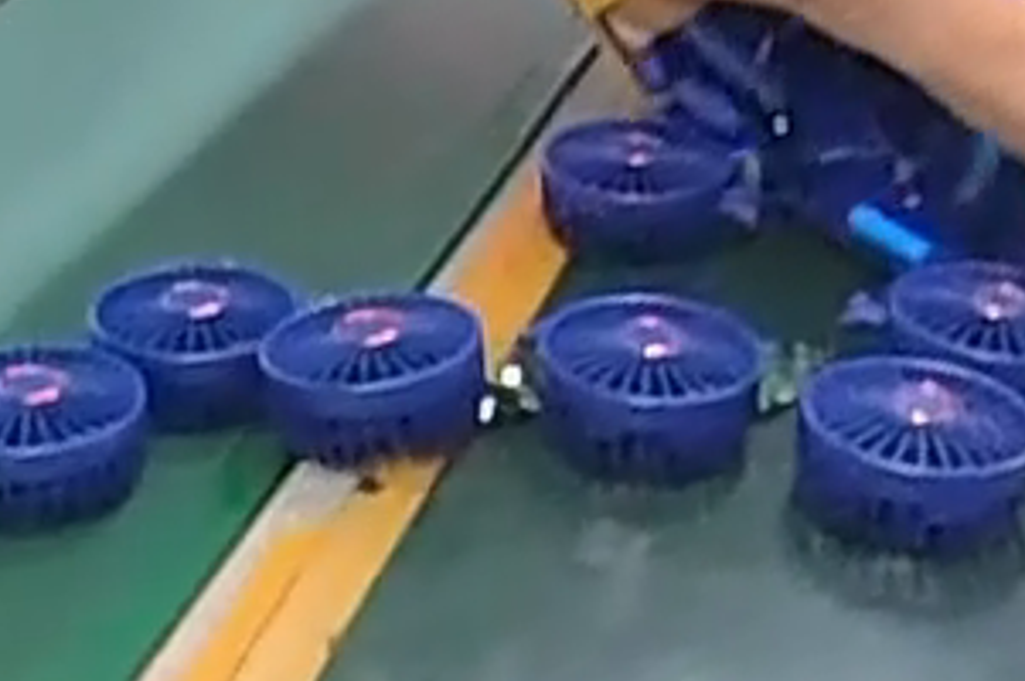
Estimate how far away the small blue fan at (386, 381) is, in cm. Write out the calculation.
Endpoints: (260, 379), (488, 379)
Actual span ≈ 9.1 cm
Apparent span = 488 - 260 = 228 px
Focal length ≈ 2110 px
Distance = focal length × actual span / apparent span = 2110 × 9.1 / 228 = 84.2 cm
